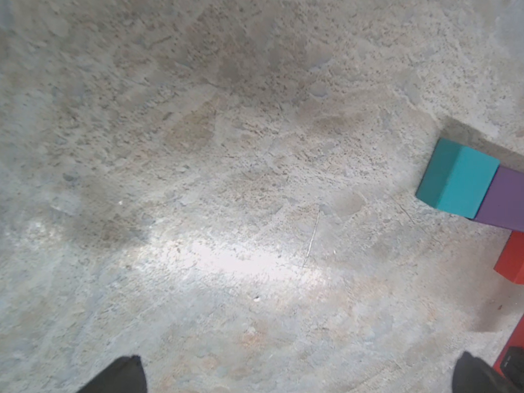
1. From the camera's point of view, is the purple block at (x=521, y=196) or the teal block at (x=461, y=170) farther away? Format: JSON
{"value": "purple block"}
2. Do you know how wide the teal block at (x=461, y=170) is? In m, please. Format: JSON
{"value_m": 0.031}
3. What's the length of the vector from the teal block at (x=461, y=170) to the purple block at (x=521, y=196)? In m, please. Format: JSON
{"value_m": 0.050}
